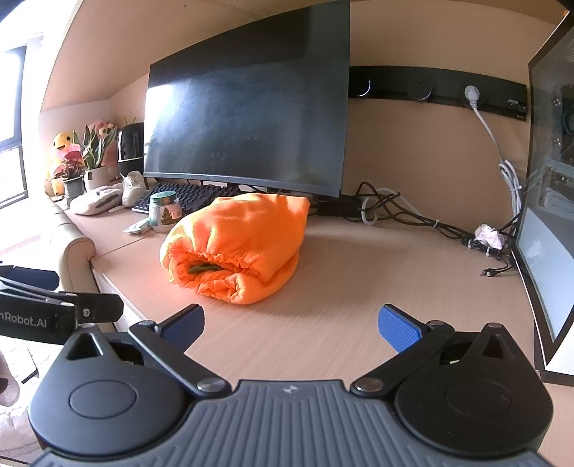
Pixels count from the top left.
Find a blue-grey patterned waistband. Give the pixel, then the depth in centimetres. no blue-grey patterned waistband in view
garment visible? Answer yes or no. yes
